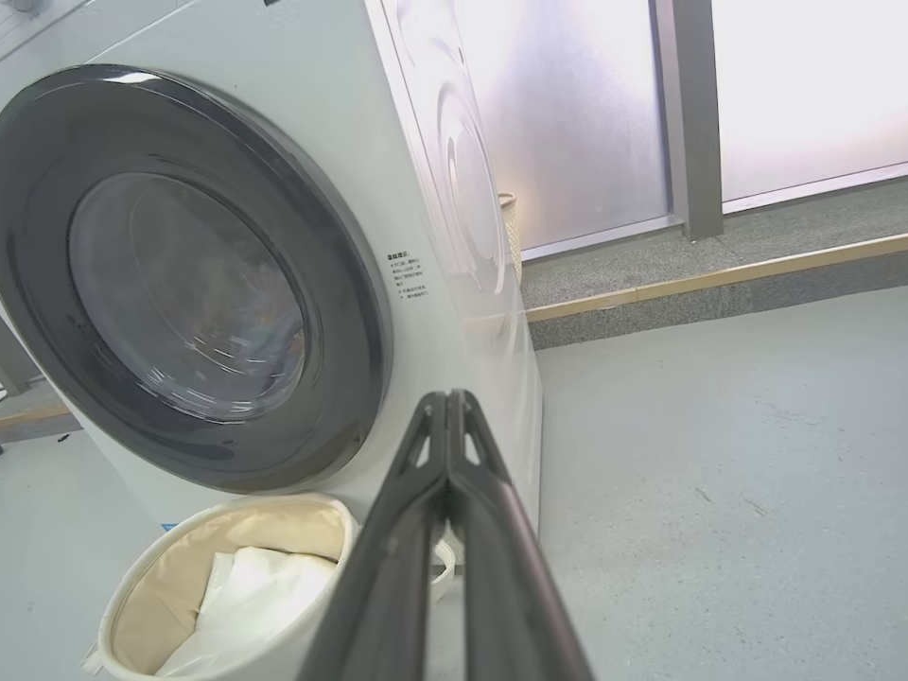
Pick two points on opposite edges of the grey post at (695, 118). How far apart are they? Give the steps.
True span ~ 12.3 cm
Opposite edges: (664, 121), (717, 117)
Apparent span = sqrt((717 - 664)**2 + (121 - 117)**2) = 53 px
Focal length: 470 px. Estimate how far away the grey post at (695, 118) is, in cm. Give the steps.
Depth = focal length * true span / apparent span = 470 * 12.3 / 53 = 109.1 cm
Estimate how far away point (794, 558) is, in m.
0.554
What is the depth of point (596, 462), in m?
0.797
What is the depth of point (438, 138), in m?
0.478
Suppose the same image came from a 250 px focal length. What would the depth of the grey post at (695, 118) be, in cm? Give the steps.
Depth = focal length * true span / apparent span = 250 * 12.3 / 53 = 58.0 cm
